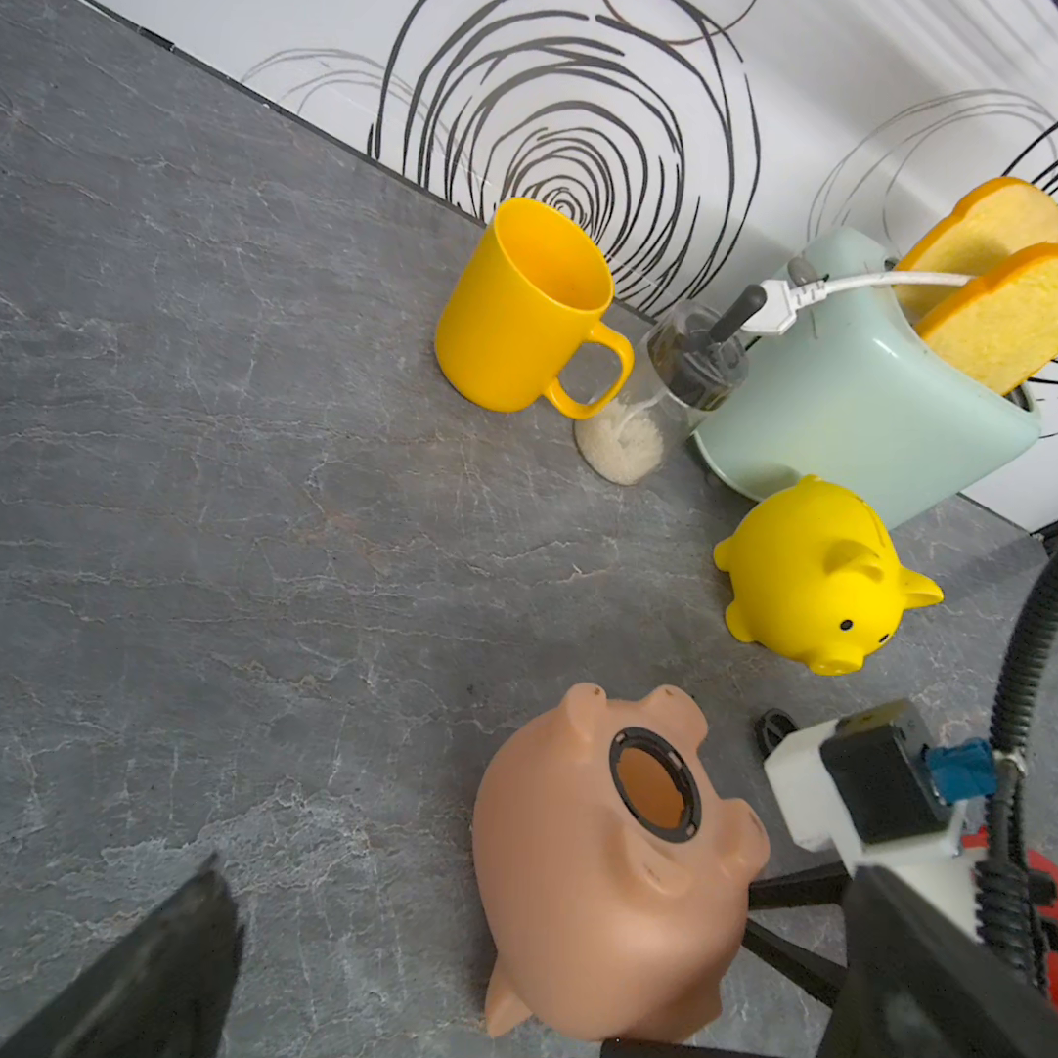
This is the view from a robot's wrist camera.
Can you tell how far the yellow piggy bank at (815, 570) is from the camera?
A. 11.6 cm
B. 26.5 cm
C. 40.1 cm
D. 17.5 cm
C
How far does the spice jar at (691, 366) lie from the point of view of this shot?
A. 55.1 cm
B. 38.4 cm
B
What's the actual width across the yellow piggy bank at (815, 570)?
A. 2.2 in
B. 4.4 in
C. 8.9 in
B
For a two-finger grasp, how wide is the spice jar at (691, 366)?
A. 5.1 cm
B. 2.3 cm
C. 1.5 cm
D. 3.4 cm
A
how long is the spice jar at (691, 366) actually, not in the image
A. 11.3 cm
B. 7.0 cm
A
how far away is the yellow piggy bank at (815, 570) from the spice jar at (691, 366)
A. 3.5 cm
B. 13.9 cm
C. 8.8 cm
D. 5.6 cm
B
